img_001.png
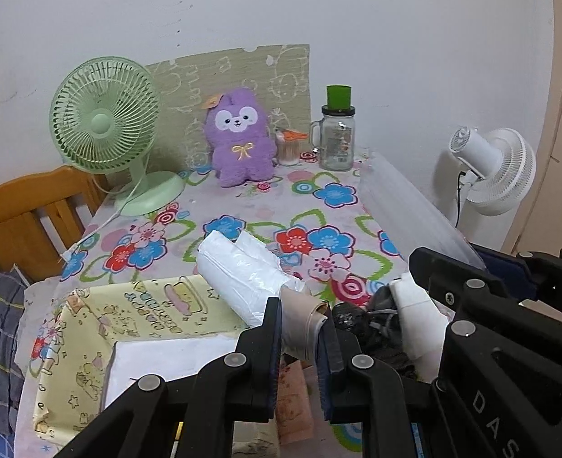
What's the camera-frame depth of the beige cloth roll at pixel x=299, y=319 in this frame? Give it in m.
0.106
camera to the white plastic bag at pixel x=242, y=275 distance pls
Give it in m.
0.133
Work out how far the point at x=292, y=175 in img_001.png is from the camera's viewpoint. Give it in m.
0.596
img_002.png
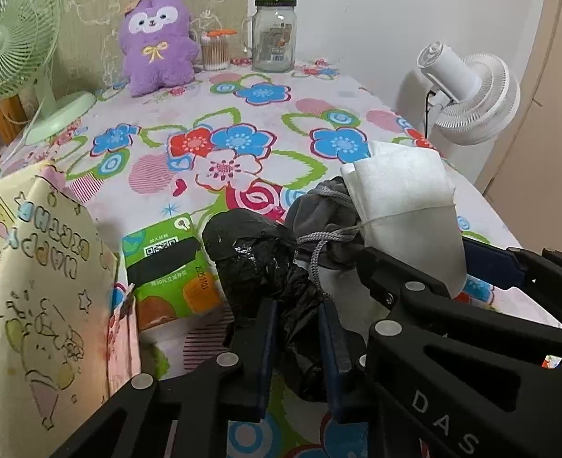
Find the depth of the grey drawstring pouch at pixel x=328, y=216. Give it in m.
0.140
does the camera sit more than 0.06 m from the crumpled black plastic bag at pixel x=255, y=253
Yes
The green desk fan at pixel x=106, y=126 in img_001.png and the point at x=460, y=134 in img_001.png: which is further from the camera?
point at x=460, y=134 in img_001.png
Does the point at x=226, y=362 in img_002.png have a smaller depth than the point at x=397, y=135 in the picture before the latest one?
Yes
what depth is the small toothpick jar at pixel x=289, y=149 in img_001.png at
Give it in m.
0.615
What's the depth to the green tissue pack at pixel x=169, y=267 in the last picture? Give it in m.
0.153
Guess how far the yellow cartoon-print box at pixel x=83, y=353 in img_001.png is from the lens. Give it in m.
0.207
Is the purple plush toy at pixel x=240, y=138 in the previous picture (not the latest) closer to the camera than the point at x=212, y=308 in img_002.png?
No
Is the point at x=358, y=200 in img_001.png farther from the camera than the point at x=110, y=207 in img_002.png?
Yes
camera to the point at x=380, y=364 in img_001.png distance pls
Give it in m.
0.072
